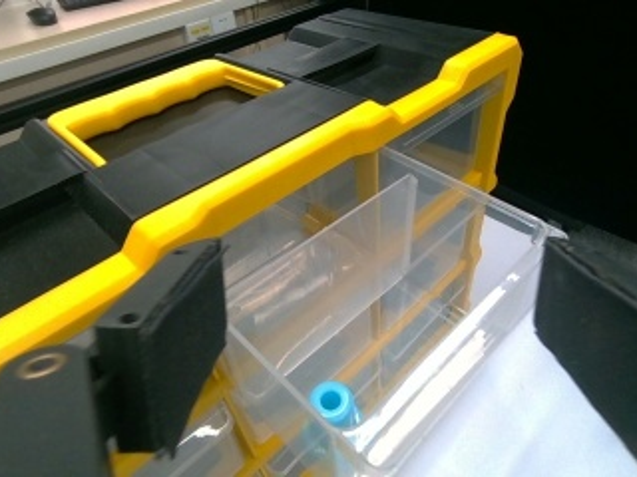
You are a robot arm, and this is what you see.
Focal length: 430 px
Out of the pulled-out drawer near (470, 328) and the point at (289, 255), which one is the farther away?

It's the point at (289, 255).

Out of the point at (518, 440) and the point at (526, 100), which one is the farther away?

It's the point at (526, 100).

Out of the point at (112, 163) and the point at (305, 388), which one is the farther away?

It's the point at (305, 388).

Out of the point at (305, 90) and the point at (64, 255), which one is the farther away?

It's the point at (305, 90).

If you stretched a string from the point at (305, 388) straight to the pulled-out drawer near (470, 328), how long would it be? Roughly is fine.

Looks like 19 centimetres.

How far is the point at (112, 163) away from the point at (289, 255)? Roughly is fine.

Around 9 centimetres.

